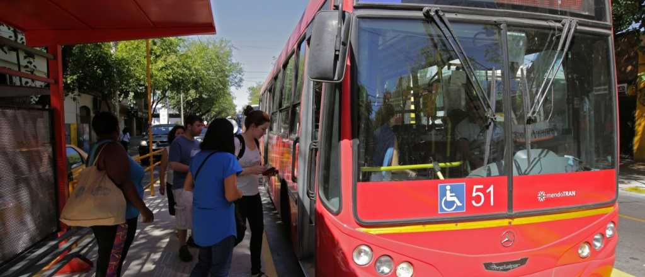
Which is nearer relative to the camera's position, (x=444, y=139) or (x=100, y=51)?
(x=444, y=139)

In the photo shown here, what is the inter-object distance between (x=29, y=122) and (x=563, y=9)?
5.60 metres

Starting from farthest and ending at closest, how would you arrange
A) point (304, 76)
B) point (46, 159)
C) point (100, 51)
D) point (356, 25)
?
point (100, 51)
point (46, 159)
point (304, 76)
point (356, 25)

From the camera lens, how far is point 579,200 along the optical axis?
3.02 metres

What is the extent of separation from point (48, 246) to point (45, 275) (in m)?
0.58

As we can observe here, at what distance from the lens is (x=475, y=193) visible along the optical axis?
277 cm

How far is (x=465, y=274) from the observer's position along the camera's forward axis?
269 cm

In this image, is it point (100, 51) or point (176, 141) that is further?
point (100, 51)

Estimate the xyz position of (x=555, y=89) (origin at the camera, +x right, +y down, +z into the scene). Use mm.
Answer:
(1755, -373, 3000)

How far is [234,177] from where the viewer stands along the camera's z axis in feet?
9.80

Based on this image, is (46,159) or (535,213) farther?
(46,159)

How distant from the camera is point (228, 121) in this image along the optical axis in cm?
319

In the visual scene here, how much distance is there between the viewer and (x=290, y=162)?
4.95m

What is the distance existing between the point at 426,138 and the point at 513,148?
628 millimetres

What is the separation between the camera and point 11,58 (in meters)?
4.49

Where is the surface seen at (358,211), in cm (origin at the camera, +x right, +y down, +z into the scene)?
(24, 49, 266)

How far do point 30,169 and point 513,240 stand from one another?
5136mm

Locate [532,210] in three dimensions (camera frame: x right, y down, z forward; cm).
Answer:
(151, 52, 286)

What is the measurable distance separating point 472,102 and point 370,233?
117 centimetres

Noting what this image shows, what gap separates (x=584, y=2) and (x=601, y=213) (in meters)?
1.64

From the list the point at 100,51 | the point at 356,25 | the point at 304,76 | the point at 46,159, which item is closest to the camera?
the point at 356,25

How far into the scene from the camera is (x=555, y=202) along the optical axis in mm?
2941

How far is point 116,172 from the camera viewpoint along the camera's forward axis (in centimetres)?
309
